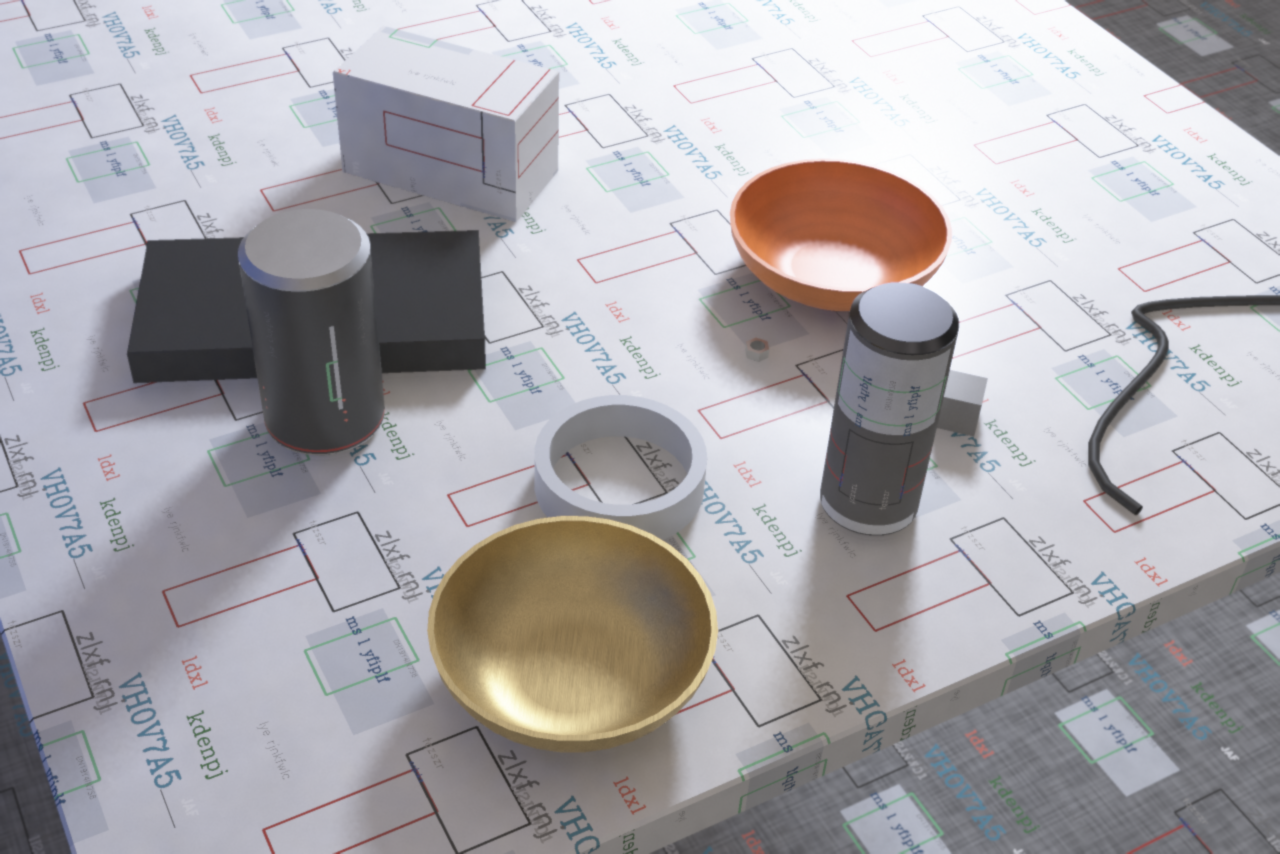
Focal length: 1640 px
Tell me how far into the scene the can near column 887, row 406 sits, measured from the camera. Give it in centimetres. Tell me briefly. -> That's 79.7 centimeters.
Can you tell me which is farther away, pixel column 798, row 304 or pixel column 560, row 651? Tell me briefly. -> Pixel column 798, row 304, it's more distant.
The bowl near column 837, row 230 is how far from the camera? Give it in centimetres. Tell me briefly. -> 105.2 centimeters, roughly.
